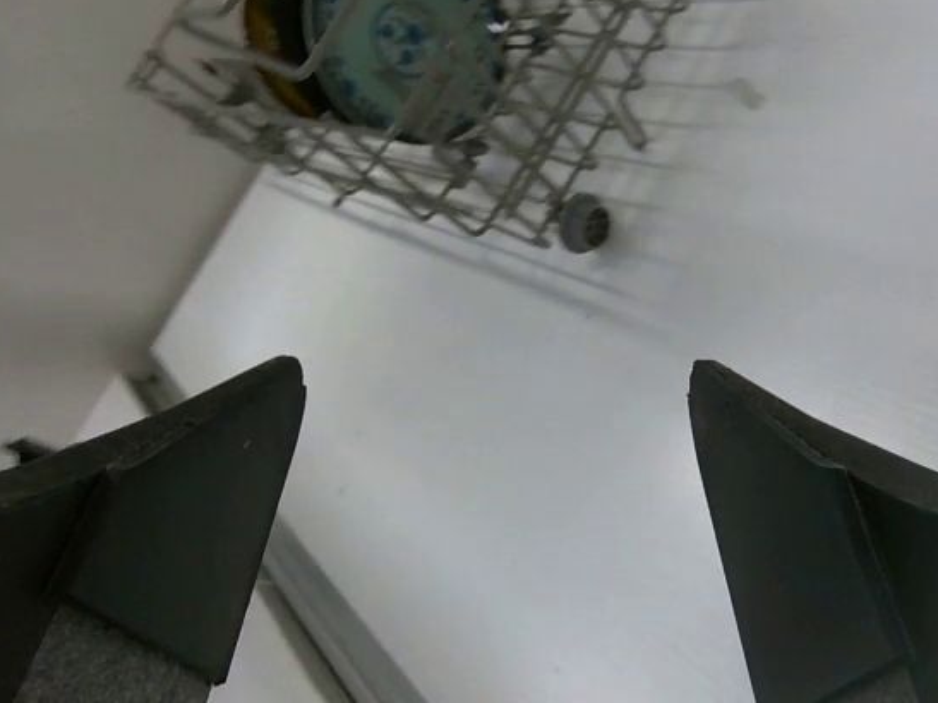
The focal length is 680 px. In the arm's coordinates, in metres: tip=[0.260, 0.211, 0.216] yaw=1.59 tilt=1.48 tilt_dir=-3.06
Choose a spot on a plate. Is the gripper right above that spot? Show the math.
Plate: at (403, 47)
Where the gripper would land: (782, 544)
Error right in the image ≈ -0.154 m
Error up in the image ≈ 0.328 m
Image right, in the arm's axes = (cos(yaw), sin(yaw)) = (cos(1.59), sin(1.59)) = (-0.019, 1.000)
Image up, in the arm's axes = (-sin(yaw), cos(yaw)) = (-1.000, -0.019)
Move = error right × image right + error up × image up = -0.154 × (-0.019, 1.000) + 0.328 × (-1.000, -0.019) = (-0.325, -0.160) m
Goal = tip + move = (0.260, 0.211) + (-0.325, -0.160) = (-0.065, 0.051) m
Length of the move = √((-0.325)² + (-0.160)²) = 0.362 m
Lined up (within 0.02 m)? 0.362 ≥ 0.02, so no
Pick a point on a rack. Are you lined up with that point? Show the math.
Rack: at (590, 0)
Where the gripper would land: (782, 544)
Error right in the image ≈ -0.047 m
Error up in the image ≈ 0.380 m
Image right, in the arm's axes = (cos(yaw), sin(yaw)) = (cos(1.59), sin(1.59)) = (-0.019, 1.000)
Image up, in the arm's axes = (-sin(yaw), cos(yaw)) = (-1.000, -0.019)
Move = error right × image right + error up × image up = -0.047 × (-0.019, 1.000) + 0.380 × (-1.000, -0.019) = (-0.379, -0.054) m
Goal = tip + move = (0.260, 0.211) + (-0.379, -0.054) = (-0.119, 0.157) m
Length of the move = √((-0.379)² + (-0.054)²) = 0.383 m
Lined up (within 0.02 m)? 0.383 ≥ 0.02, so no
